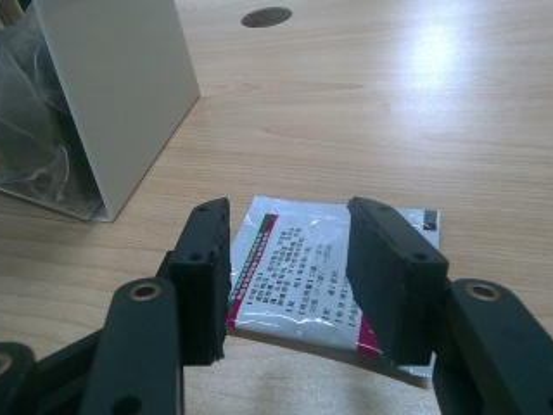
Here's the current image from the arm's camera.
Looking at this photo, what's the depth of the white printed sachet at x=299, y=260? No need to be exact.
=> 155 millimetres
what is distance of the point at x=465, y=201 to the camera
No need to be exact.
=> 176 millimetres
Tell me how much more distant the point at x=375, y=73 is than the point at x=273, y=204. No need to be exact.
=> 77 millimetres
How much distance separates the camera from the point at x=2, y=45? No need to be exact.
=> 141 millimetres
